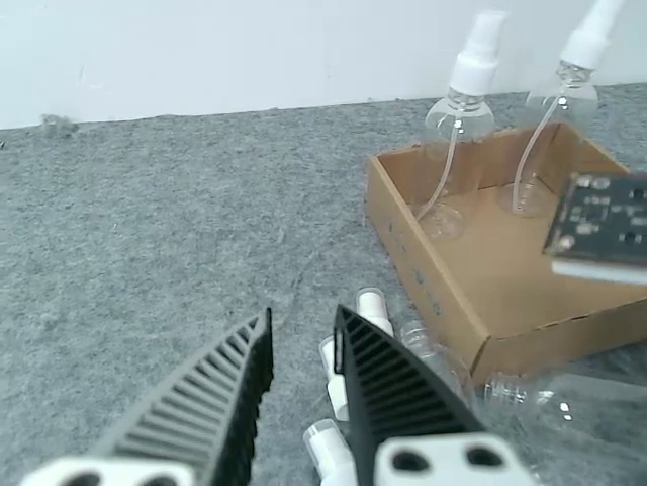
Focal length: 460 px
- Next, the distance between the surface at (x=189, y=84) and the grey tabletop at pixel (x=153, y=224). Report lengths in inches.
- about 8.0 inches
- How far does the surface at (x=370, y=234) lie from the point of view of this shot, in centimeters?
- about 39.3 centimeters
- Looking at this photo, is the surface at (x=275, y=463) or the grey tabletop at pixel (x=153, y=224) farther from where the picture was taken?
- the grey tabletop at pixel (x=153, y=224)
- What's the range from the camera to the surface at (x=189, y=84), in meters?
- about 0.522 meters
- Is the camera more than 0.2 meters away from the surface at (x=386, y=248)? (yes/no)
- yes
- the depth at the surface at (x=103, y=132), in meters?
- about 0.505 meters
